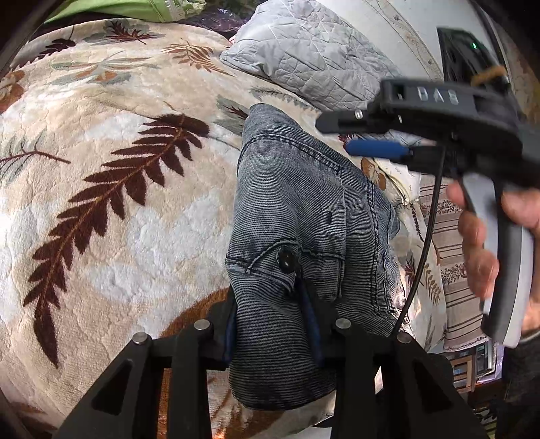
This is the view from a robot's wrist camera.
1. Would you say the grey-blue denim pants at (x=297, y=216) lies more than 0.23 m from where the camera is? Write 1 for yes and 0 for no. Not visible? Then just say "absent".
0
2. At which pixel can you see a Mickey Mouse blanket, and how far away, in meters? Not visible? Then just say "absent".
absent
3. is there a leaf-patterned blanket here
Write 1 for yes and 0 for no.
1
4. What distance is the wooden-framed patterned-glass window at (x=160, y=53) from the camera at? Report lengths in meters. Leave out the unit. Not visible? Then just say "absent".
absent
